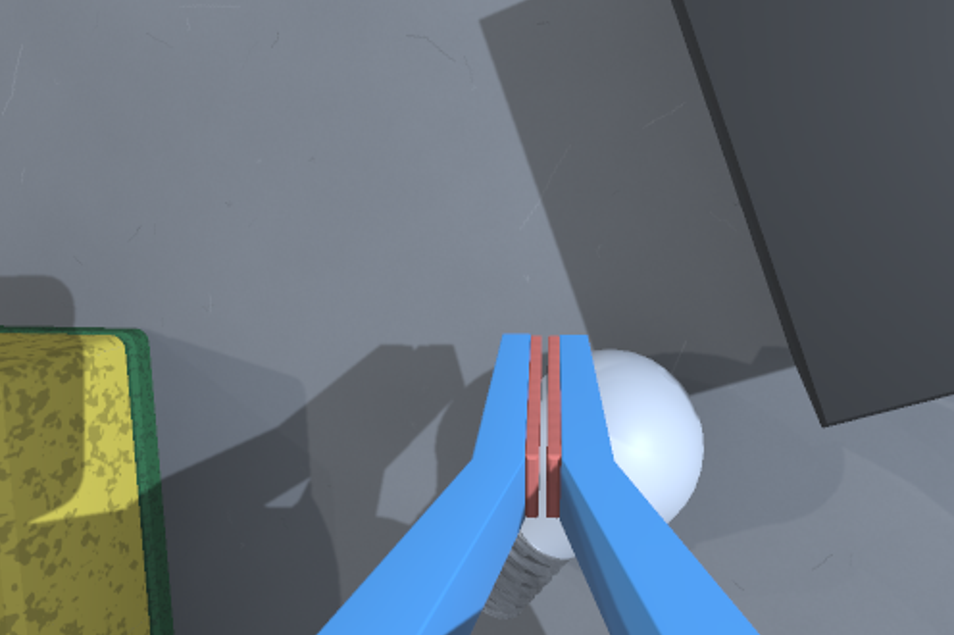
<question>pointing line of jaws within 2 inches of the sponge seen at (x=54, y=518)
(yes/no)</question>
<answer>No.</answer>
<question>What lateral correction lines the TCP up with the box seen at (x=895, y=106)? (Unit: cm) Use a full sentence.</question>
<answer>The left/right displacement of the box seen at (x=895, y=106) relative to the tool tip is 4.7 centimeters to the right.</answer>
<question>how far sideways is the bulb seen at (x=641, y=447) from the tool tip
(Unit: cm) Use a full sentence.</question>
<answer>The arm's lateral step to align the jaws with the bulb seen at (x=641, y=447) is 1.5 centimeters to the right.</answer>
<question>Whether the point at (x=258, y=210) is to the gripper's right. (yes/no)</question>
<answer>No.</answer>
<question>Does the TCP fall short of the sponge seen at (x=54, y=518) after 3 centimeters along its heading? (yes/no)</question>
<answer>No.</answer>
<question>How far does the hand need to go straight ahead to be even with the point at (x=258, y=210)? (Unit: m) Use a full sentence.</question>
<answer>The remaining forward travel before the fingers are even with the point at (x=258, y=210) is 0.052 meters.</answer>
